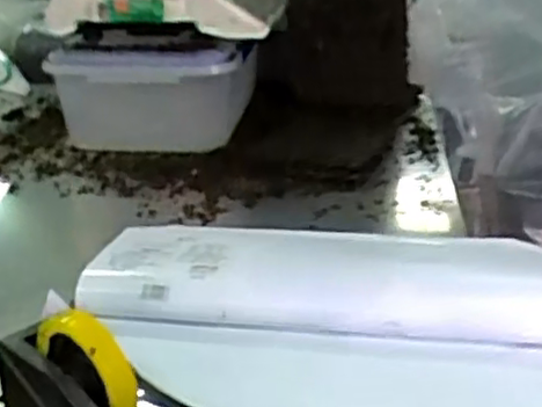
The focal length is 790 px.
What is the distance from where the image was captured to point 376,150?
1.28 metres

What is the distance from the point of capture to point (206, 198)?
1.06 metres

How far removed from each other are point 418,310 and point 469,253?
0.332 feet

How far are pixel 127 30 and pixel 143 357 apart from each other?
2.238 ft

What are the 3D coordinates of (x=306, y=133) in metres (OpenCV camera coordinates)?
(0.054, -0.105, 1.205)

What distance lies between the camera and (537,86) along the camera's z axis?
1.59 m

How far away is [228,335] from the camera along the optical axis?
2.456 feet

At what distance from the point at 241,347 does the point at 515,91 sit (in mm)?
1081

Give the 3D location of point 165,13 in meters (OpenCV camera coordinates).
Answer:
(-0.159, -0.285, 1.198)

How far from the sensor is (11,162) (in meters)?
1.22

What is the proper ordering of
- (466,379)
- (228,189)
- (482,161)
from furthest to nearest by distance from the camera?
(482,161) > (228,189) > (466,379)

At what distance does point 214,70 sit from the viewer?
1.19 metres

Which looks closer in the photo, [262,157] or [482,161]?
[262,157]

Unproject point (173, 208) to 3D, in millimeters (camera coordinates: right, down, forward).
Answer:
(-130, 6, 1051)

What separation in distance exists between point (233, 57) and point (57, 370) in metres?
0.69

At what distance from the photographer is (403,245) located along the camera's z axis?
834mm

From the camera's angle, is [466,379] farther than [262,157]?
No

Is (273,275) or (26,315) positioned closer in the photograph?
(273,275)

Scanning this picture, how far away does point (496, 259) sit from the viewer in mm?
788

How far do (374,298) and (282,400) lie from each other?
13.1 centimetres

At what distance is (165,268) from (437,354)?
276 mm

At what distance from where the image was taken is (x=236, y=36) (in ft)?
4.08

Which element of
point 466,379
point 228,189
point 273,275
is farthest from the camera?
point 228,189
